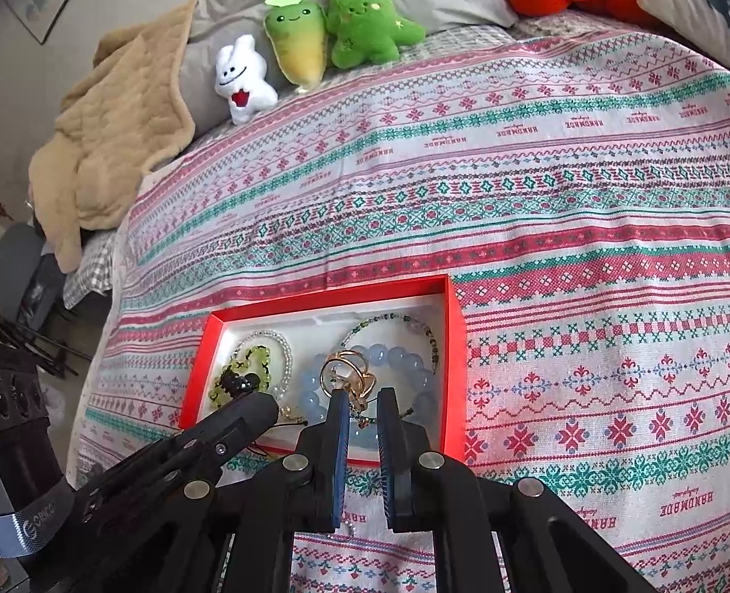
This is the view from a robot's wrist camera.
Which of the spot at (357, 543) and the spot at (109, 160) is at the front, depth-wise?
a. the spot at (109, 160)
b. the spot at (357, 543)
b
I'd like the distance from the camera to the spot at (119, 184).
a. 0.701m
b. 0.212m
c. 1.275m
d. 0.386m
a
Figure out whether the spot at (431, 459) or the spot at (189, 351) is nearer the camera.
a. the spot at (431, 459)
b. the spot at (189, 351)
a
Can you tell if the spot at (393, 468) is more than 0.06m away from the camera?
a. Yes
b. No
a
Let me check the distance from the spot at (357, 543) to the spot at (431, 459).
a. 0.038m
b. 0.070m
c. 0.132m
c
depth of the spot at (324, 434)
a. 0.025m
b. 0.058m
c. 0.038m
d. 0.089m
d
